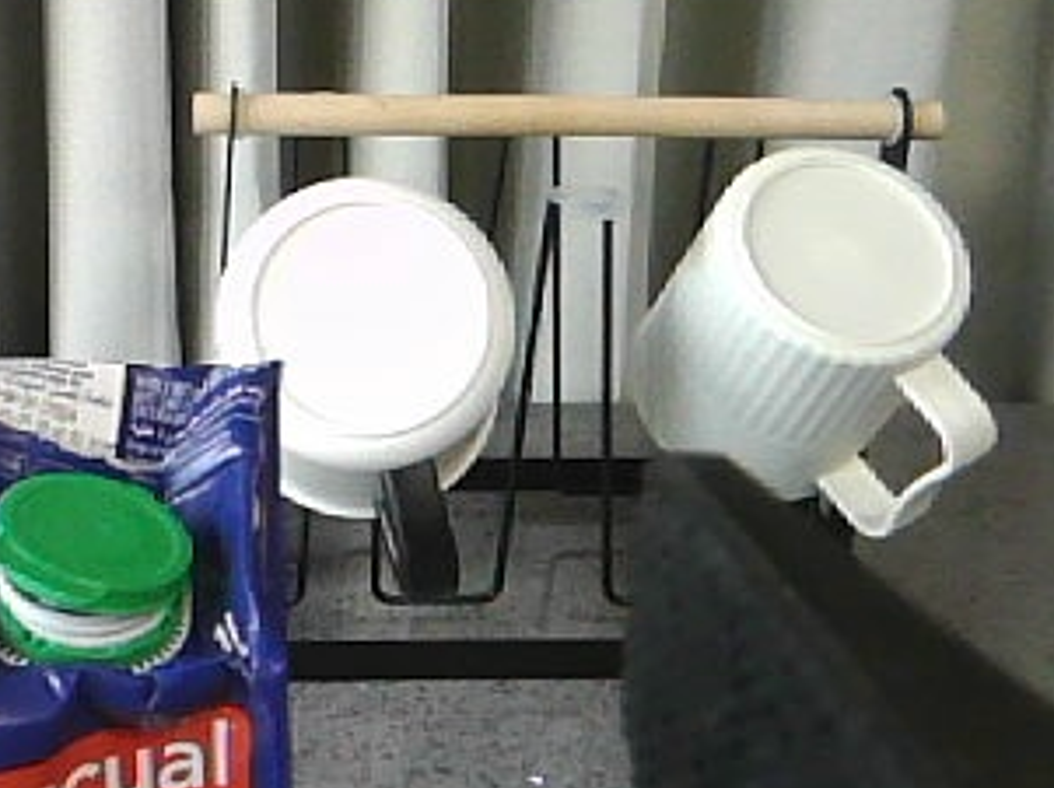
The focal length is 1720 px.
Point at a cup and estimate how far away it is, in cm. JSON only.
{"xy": [807, 316], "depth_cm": 49.1}
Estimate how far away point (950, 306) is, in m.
0.49
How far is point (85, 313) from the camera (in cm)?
72.2
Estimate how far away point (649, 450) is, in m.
0.67
